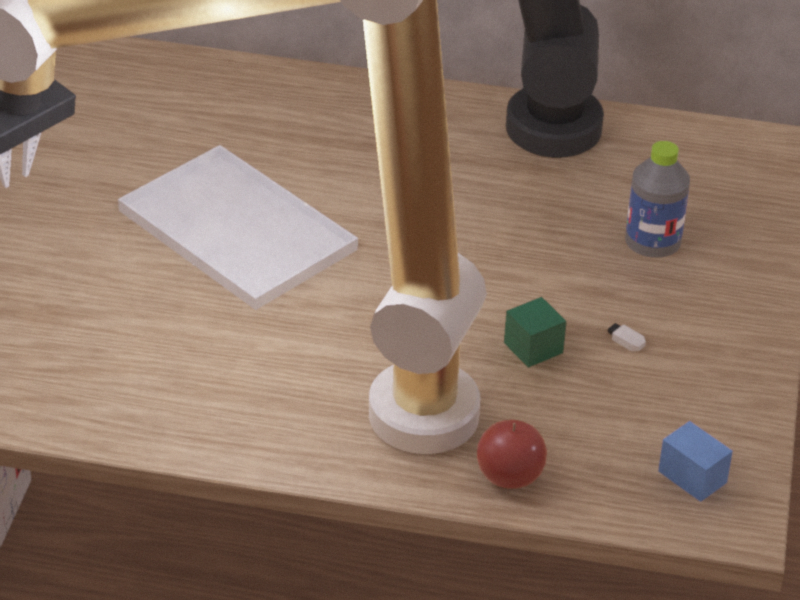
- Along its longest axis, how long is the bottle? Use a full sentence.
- Taking its longest dimension, the bottle measures about 0.14 metres.
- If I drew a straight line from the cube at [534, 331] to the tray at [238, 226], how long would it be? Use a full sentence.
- The 3D distance between the cube at [534, 331] and the tray at [238, 226] comes to 0.40 metres.
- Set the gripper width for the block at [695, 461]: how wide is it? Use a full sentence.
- In reality, the block at [695, 461] is 0.08 metres wide.
